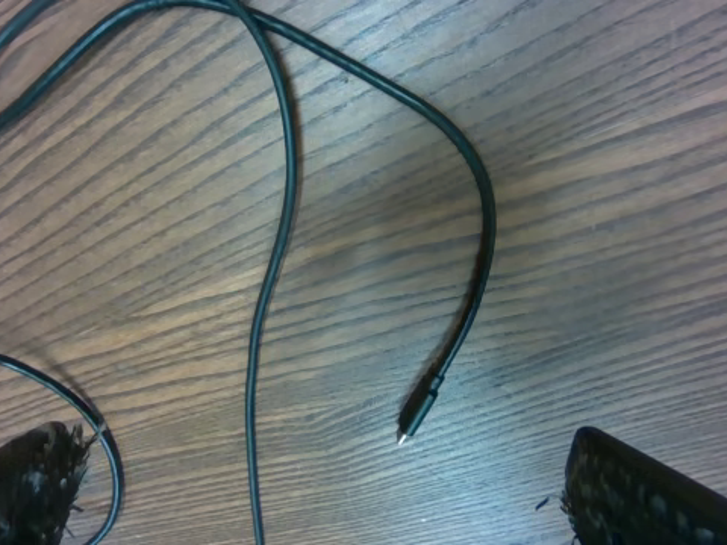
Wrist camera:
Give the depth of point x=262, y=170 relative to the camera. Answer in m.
0.192 m.

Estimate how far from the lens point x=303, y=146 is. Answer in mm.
188 mm.

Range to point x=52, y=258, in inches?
8.5 in.

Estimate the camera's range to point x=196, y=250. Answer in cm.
20.6 cm.

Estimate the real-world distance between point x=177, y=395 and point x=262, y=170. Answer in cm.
11.8 cm.

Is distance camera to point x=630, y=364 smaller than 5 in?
No.

